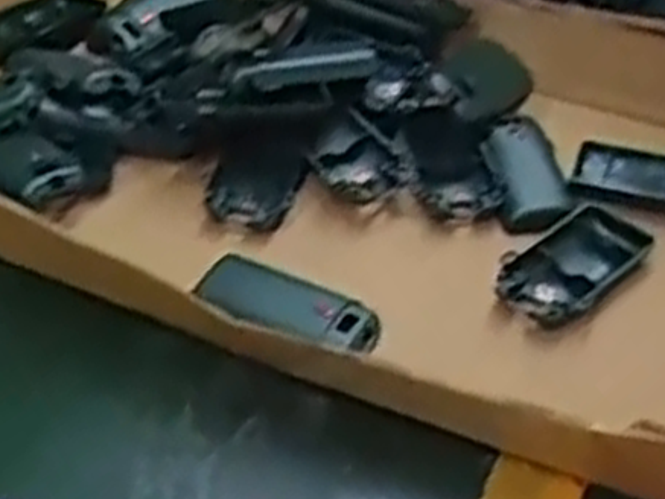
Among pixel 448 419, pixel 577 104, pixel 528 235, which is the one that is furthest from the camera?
pixel 577 104

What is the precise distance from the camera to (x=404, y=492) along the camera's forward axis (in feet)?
1.80

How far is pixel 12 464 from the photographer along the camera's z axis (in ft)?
1.81

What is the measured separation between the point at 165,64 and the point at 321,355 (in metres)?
0.23

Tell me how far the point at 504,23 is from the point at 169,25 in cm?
20.4

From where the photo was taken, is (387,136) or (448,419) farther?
(387,136)

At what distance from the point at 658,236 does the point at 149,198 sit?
0.28 meters

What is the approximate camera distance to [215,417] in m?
0.58

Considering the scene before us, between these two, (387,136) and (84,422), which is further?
(387,136)

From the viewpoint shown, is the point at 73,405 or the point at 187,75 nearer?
the point at 73,405

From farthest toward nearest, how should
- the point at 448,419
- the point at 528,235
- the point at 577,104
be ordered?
the point at 577,104, the point at 528,235, the point at 448,419

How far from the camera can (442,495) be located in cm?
54.5

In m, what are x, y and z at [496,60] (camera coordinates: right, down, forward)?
(0.102, -0.117, 0.765)

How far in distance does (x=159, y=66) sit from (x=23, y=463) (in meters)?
0.26

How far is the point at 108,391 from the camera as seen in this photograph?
591 millimetres

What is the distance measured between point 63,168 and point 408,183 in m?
0.19

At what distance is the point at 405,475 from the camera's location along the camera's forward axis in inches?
21.81

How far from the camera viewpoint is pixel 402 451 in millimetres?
561

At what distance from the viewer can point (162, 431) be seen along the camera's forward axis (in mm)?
569

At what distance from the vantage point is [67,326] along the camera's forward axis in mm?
621

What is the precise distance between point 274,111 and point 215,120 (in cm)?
3.5

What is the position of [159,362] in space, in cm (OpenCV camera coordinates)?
(-8.7, 5.7, 60.4)

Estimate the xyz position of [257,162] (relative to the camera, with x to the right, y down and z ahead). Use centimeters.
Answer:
(-4.2, -4.8, 67.9)
